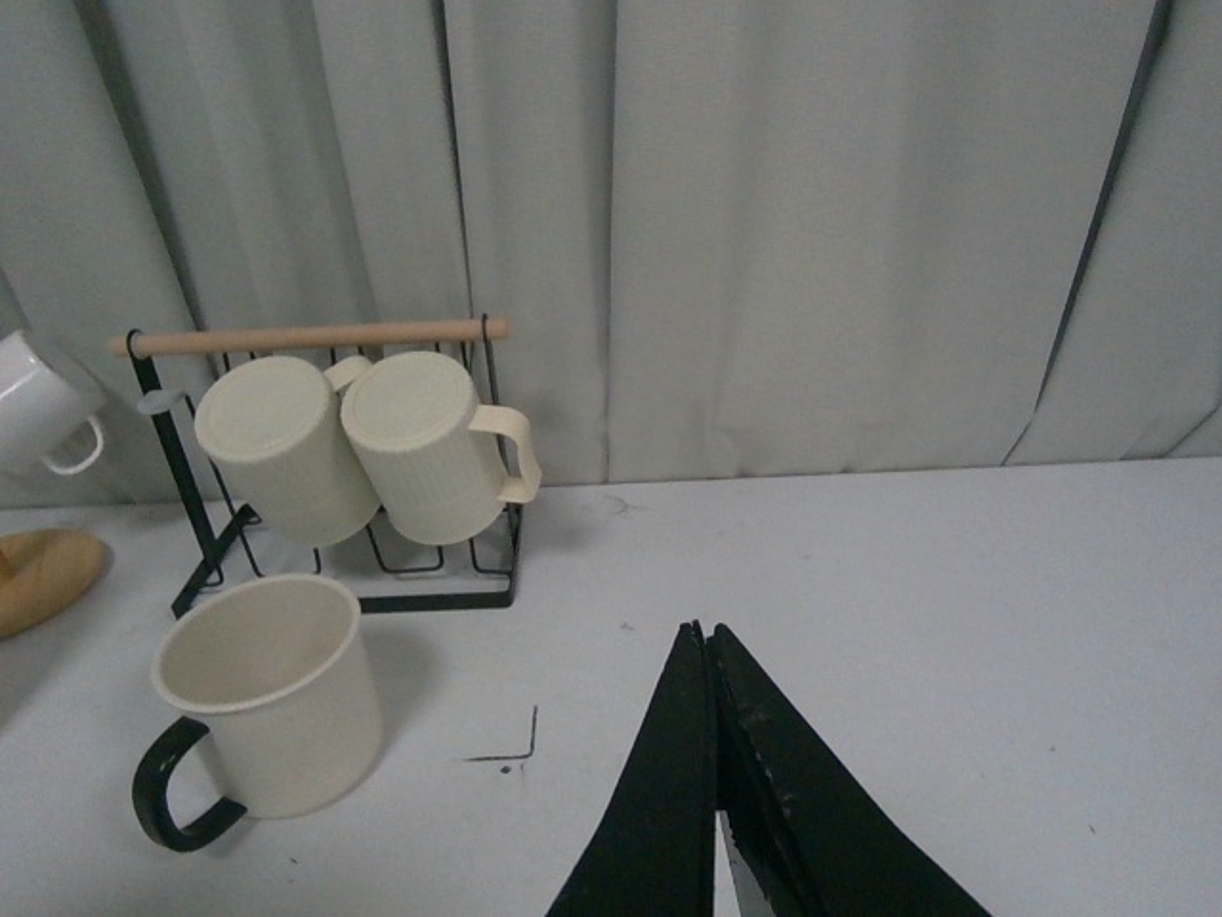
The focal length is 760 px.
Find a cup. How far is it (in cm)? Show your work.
Position in the image: (264, 667)
Edges: (212, 601), (283, 817)
Size in the image = sqrt((283 - 212)**2 + (817 - 601)**2) = 227 px
Real size ~ 11.3 cm
Distance from the camera = focal length * real size / size in the image = 760 * 11.3 / 227 = 37.8 cm
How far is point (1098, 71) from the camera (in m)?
0.454
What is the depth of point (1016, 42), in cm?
44.8
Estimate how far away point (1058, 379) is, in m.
0.583
